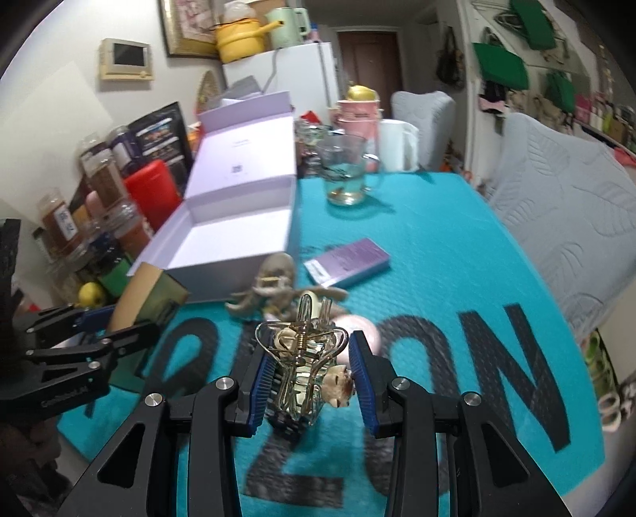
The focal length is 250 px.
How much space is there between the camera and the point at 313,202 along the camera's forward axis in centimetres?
42.9

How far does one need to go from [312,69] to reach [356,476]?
1252 millimetres

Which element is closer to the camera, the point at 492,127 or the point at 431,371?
the point at 431,371

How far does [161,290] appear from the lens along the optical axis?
0.506ft

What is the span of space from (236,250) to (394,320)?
0.24 m

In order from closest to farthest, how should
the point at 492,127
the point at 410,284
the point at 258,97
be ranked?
the point at 410,284 < the point at 258,97 < the point at 492,127

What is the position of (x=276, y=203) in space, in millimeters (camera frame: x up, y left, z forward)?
(123, 67, 431)

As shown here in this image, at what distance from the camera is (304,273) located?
0.29m

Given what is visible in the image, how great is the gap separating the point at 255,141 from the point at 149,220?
0.877 feet

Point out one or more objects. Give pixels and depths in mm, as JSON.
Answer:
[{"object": "purple packet", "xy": [346, 267], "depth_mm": 269}]

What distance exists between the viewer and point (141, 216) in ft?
1.16

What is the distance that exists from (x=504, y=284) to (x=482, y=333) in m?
0.08

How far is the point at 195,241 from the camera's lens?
0.39 meters

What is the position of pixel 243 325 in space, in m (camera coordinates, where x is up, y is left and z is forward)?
(-0.057, 0.074, 0.248)

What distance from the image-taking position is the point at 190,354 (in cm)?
22.6

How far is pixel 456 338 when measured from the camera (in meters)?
0.20

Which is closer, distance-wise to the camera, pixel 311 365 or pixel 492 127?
pixel 311 365

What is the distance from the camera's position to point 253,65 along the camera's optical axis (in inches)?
31.17
